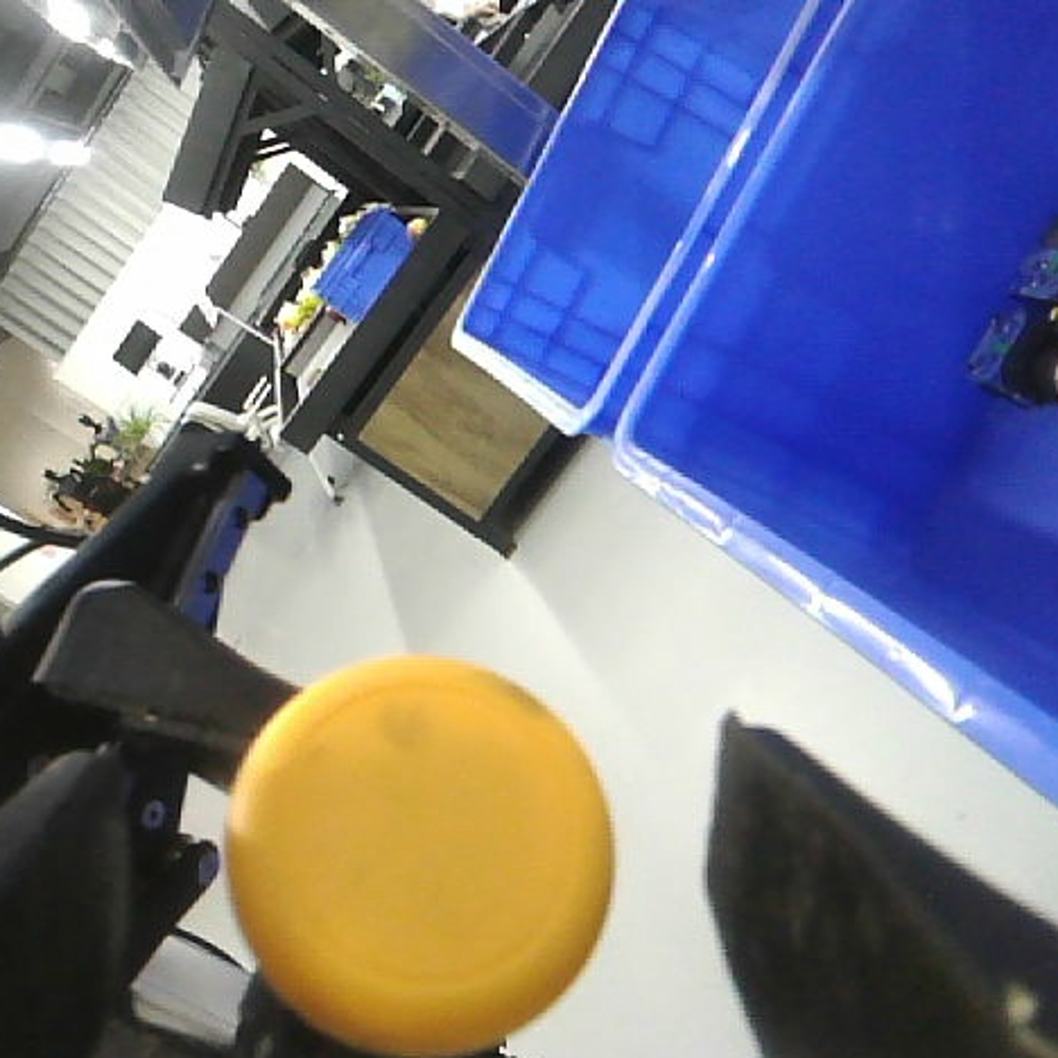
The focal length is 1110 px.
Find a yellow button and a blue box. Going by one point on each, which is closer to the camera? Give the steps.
Yellow button: at (419, 842), depth ≈ 10.5 cm
Blue box: at (805, 417), depth ≈ 52.7 cm
Comparison: 10.5 < 52.7
Closer: yellow button
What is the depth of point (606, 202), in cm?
94.8
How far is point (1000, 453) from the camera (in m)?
0.517
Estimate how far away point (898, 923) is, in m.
0.079
